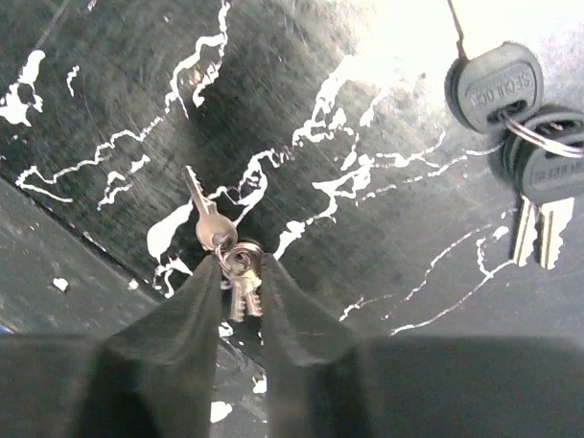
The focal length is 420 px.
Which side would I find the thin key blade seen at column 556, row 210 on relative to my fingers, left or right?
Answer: right
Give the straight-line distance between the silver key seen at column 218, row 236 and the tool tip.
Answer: roughly 1 cm
